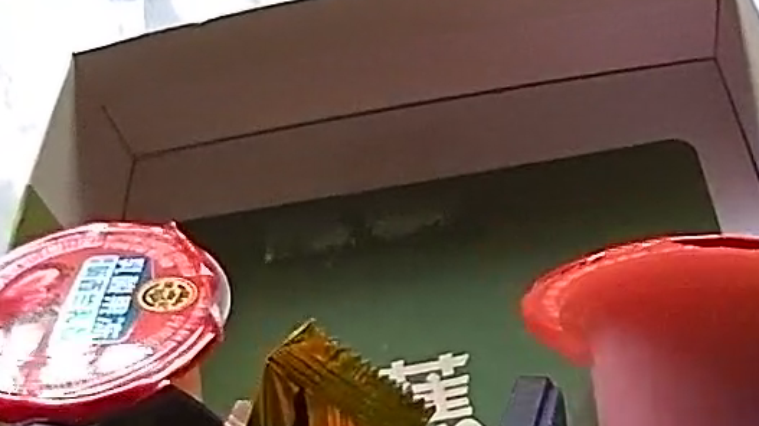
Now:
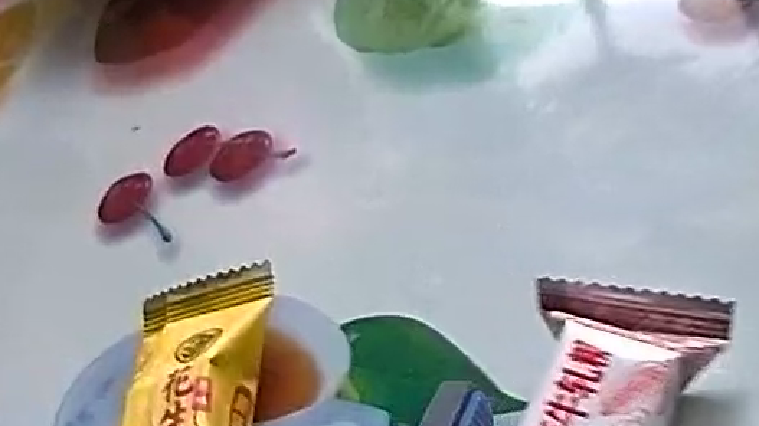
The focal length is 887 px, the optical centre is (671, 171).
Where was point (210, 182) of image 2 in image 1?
out of view
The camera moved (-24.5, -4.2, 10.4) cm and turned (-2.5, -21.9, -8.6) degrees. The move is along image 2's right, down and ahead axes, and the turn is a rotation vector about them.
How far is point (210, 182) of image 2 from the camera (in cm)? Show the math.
Match in image 1: out of view, so can't triangulate
Estimated depth ~ 21.3 cm
